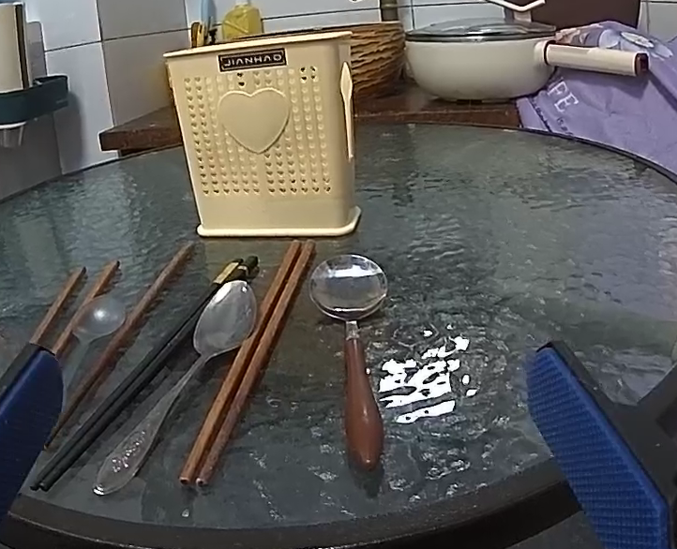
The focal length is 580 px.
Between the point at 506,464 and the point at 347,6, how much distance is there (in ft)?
4.27

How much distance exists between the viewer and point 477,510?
197mm

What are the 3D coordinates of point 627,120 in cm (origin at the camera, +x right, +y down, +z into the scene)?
(45.2, -21.9, 78.9)

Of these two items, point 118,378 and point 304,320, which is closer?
point 118,378

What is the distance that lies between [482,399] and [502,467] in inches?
1.86

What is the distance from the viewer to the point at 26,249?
1.595 feet

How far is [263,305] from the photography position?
357mm

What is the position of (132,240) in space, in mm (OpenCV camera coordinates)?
(-184, -28, 495)

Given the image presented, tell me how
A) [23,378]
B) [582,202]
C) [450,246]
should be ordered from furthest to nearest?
[582,202] > [450,246] > [23,378]

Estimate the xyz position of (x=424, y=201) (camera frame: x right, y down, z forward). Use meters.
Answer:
(0.079, -0.066, 0.527)

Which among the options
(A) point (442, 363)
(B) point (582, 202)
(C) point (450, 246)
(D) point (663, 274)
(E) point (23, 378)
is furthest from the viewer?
(B) point (582, 202)

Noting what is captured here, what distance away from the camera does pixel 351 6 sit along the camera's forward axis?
1.30 m

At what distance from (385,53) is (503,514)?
38.25 inches

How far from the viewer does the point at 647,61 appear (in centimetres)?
75.6

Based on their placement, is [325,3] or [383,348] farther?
[325,3]

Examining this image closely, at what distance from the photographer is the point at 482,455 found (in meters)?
0.23

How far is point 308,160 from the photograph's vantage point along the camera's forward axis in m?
0.44

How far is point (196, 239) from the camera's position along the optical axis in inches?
18.98

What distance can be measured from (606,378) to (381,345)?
0.12 m

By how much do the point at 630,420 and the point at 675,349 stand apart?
228 mm

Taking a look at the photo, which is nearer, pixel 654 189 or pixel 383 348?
pixel 383 348

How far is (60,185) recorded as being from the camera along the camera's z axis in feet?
2.27

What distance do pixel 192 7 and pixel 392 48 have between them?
2.136 ft
